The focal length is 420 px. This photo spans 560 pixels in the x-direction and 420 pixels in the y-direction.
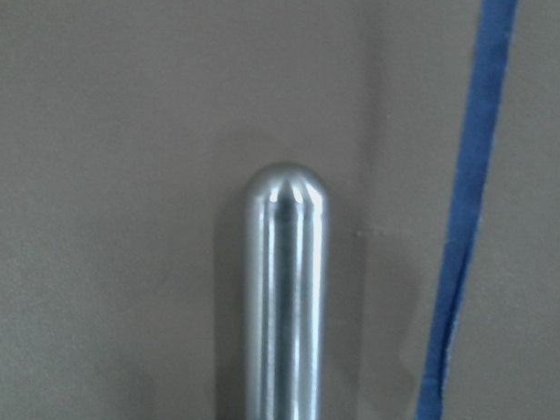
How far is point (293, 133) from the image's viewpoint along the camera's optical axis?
0.124m

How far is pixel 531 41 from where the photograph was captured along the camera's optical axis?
4.66 inches

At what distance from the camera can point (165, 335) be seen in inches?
5.58

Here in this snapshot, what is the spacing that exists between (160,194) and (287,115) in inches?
1.76

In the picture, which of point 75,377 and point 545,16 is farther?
point 75,377

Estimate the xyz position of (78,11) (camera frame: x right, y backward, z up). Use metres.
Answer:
(-0.054, -0.114, 0.053)

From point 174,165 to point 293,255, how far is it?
0.044 meters

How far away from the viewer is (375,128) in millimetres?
124

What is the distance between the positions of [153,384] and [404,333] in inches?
3.48

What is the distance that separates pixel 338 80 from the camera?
0.120 meters

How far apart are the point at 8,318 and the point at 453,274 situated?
0.481 feet

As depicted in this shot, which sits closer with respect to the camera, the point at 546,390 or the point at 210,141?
the point at 210,141

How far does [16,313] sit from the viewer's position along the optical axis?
0.455 ft

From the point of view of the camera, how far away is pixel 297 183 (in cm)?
12.1

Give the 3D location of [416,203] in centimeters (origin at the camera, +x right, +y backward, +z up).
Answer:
(4.2, -13.1, 0.2)

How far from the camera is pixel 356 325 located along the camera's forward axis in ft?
0.466

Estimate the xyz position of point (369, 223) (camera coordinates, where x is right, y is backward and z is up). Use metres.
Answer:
(0.028, -0.132, -0.004)

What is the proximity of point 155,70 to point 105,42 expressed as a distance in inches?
0.60

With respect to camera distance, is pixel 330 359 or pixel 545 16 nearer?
pixel 545 16

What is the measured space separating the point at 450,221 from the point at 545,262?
36 millimetres

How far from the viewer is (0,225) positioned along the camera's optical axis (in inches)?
5.12
